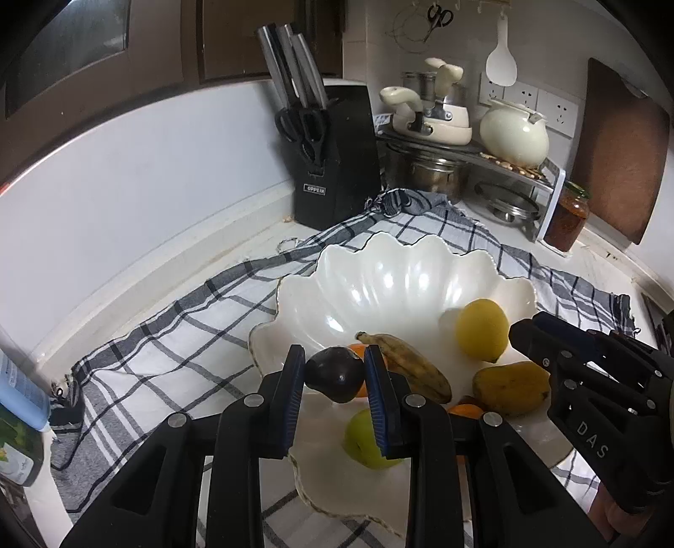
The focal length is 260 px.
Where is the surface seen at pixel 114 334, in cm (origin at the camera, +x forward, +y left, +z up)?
(24.8, 29.1, -6.3)

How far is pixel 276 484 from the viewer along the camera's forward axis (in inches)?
6.19

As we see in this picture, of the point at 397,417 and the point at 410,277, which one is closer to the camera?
the point at 397,417

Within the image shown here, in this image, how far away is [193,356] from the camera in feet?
0.794

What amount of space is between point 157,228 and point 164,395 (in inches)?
8.33

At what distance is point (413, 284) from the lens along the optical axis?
11.16 inches

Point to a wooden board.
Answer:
(619, 152)

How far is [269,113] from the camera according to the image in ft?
1.082

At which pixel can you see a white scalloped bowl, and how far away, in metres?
(379, 270), 0.277 metres

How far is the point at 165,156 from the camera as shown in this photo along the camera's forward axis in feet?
0.795

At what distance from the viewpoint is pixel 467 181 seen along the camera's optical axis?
487 mm

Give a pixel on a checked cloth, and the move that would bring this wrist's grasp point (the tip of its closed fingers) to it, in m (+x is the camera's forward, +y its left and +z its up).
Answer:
(169,337), offset (0.125, 0.193, -0.025)

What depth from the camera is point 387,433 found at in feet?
0.214

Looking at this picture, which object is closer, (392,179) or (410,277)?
(410,277)

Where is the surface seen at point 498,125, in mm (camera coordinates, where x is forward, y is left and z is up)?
(355, -318, 311)

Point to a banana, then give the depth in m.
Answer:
[417,369], 0.200 m

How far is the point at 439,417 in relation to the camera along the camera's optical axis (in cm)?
6.5

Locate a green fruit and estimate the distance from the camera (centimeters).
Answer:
[367,441], 14.6 centimeters

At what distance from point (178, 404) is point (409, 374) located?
218mm

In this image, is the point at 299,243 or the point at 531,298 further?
the point at 299,243

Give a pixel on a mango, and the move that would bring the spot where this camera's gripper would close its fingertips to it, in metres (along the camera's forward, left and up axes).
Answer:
[512, 388], offset (0.037, -0.150, -0.050)

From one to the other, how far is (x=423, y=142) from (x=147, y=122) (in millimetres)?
461

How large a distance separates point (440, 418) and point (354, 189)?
38.6 cm
